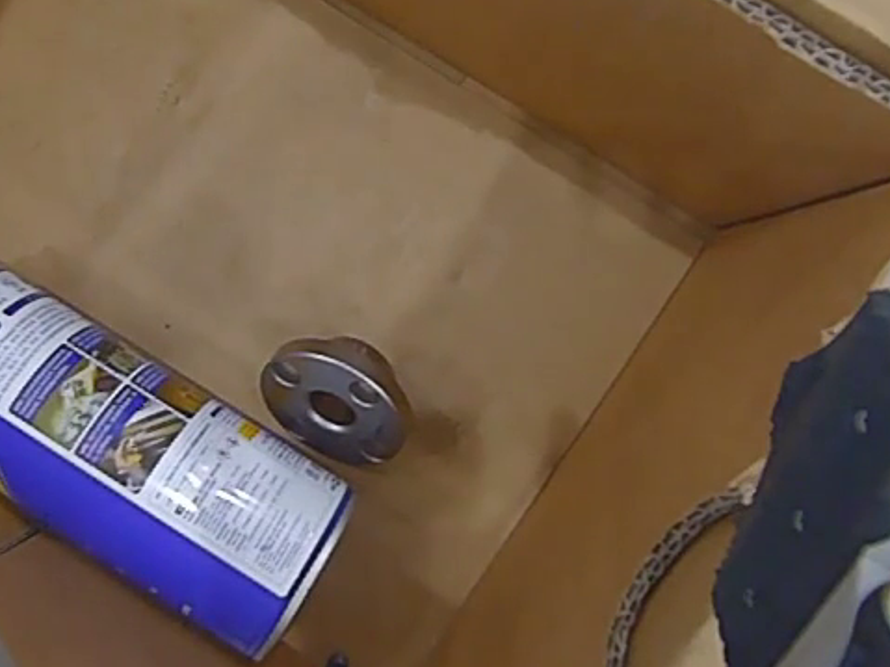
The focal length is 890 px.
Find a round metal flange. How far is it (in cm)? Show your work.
Location: (333, 404)
Edges: (284, 344), (395, 454)
Size in the image = sqrt((395 - 284)^2 + (454 - 344)^2) = 156 px
True size: about 5.6 cm
Distance = focal length * true size / size in the image = 890 * 5.6 / 156 = 31.9 cm
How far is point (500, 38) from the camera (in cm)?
28.0
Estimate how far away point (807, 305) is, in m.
0.21
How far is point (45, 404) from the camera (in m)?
0.28
